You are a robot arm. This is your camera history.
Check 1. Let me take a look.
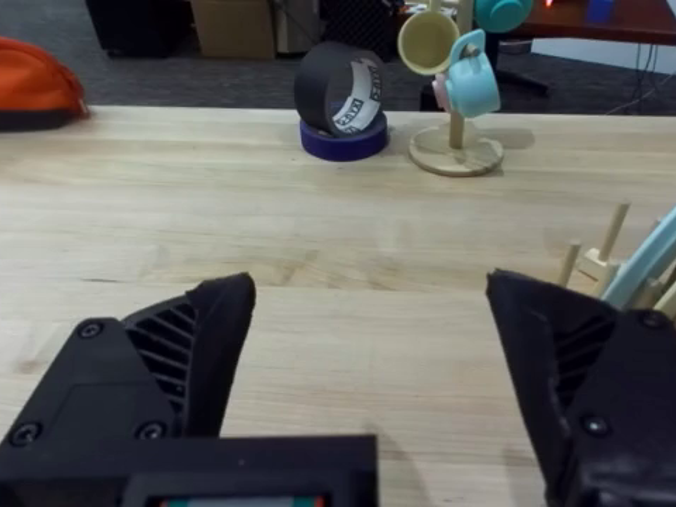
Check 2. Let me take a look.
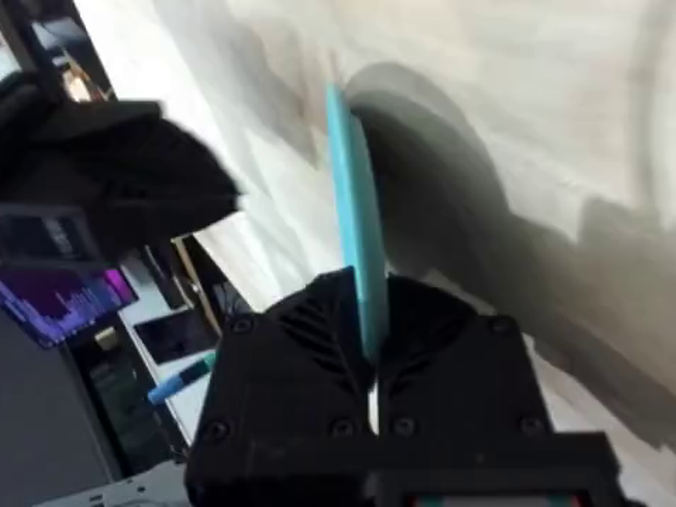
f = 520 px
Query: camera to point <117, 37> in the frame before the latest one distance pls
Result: 315.1 centimeters
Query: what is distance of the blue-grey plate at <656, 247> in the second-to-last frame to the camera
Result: 27.6 centimeters
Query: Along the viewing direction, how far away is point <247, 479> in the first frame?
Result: 9.4 centimeters
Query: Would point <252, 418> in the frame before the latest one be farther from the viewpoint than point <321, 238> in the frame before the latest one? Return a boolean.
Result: false
